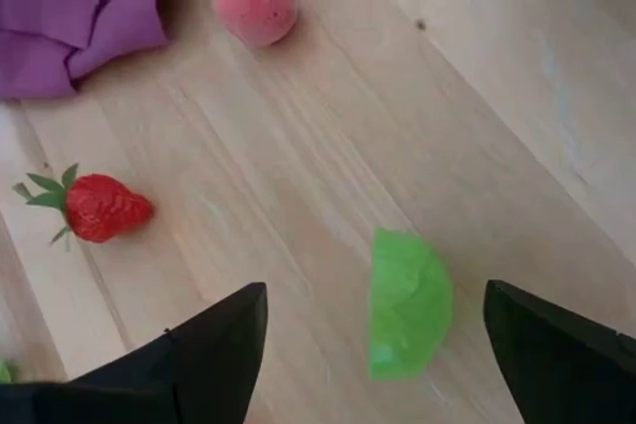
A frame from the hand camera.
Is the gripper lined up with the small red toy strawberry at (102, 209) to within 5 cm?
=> no
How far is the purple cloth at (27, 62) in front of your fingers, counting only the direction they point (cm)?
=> roughly 13.8 cm
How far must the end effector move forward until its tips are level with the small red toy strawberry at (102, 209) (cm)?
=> roughly 7.4 cm
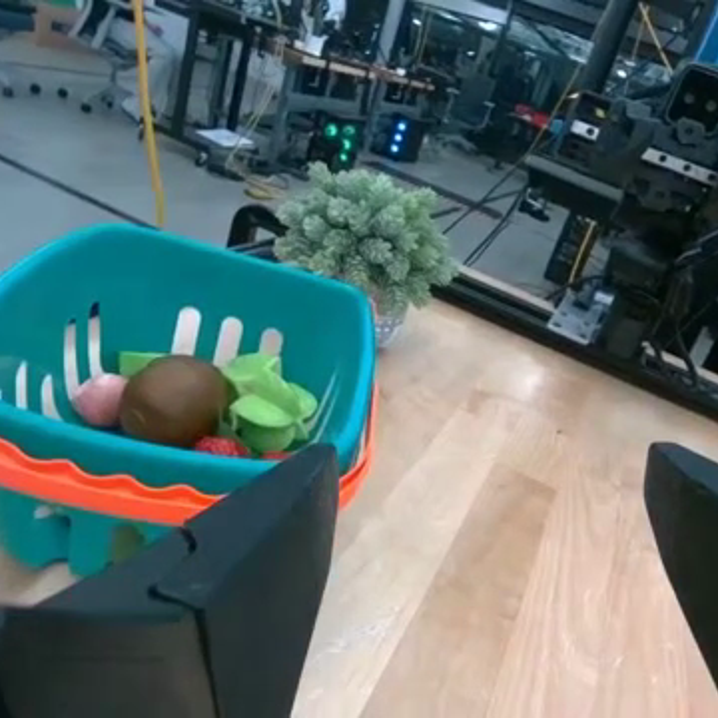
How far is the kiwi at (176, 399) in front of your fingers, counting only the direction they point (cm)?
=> roughly 21.2 cm
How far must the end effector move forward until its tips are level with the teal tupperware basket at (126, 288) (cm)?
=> roughly 28.4 cm
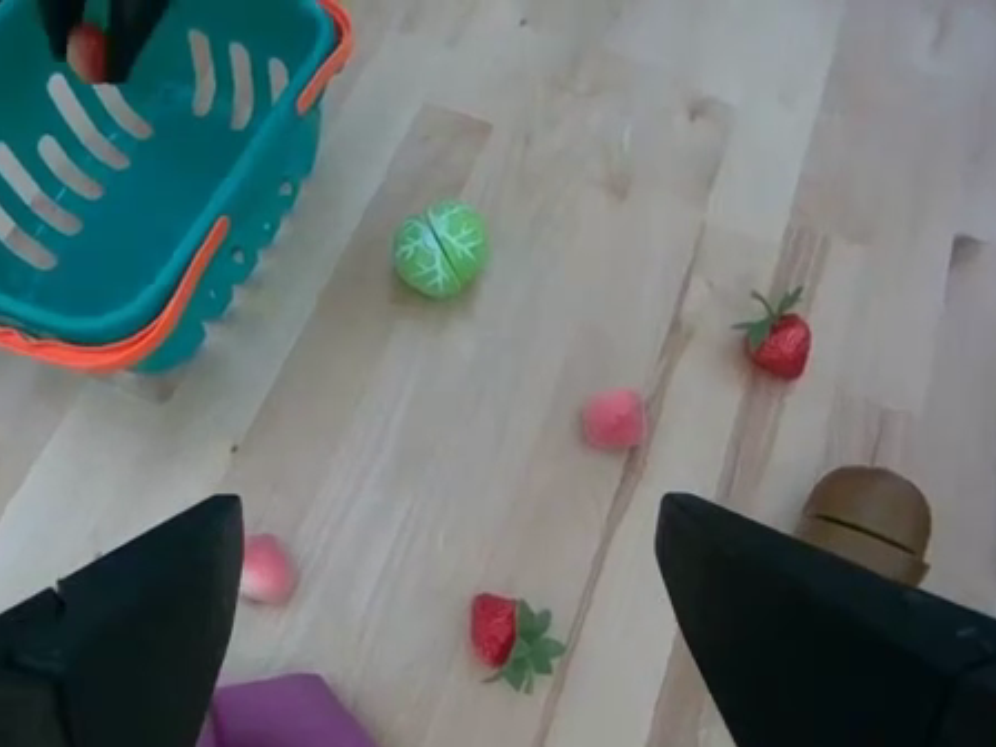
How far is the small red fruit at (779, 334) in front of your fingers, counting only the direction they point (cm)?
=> roughly 26.8 cm
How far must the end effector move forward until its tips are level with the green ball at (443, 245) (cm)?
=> roughly 28.5 cm
